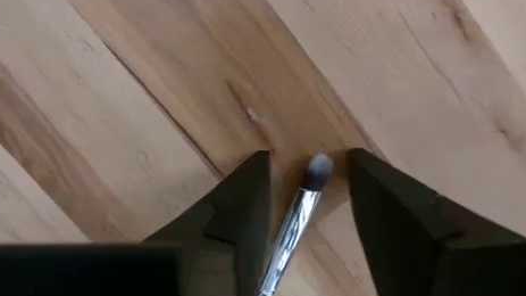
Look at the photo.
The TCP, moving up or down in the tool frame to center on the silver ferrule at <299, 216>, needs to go 12 millimetres down.
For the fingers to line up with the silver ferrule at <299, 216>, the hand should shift 5 millimetres to the left.
